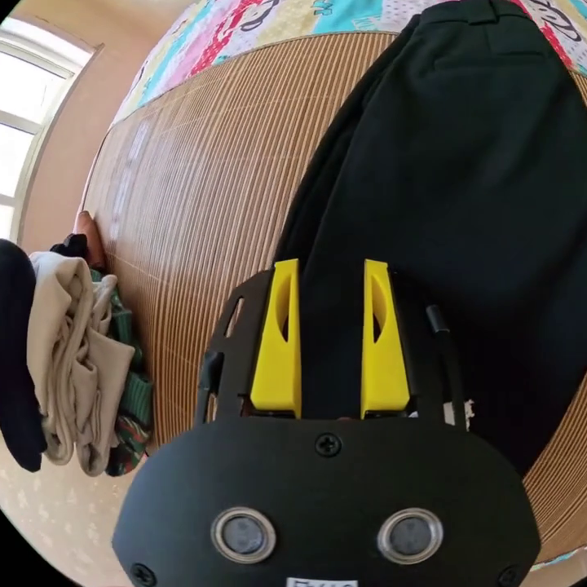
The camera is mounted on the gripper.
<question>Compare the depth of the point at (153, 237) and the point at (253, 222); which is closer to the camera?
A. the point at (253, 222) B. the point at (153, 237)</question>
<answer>A.</answer>
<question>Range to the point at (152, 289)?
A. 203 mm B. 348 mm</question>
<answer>B.</answer>
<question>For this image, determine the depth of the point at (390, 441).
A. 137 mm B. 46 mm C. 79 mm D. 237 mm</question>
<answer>B.</answer>
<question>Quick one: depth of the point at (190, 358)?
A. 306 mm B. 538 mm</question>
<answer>A.</answer>
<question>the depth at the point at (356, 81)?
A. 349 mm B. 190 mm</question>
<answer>B.</answer>
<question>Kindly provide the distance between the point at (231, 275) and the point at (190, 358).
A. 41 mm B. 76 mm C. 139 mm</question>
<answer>C.</answer>
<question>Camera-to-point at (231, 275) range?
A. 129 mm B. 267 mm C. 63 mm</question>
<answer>B.</answer>
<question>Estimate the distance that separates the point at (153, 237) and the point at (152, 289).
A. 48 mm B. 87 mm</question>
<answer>B.</answer>
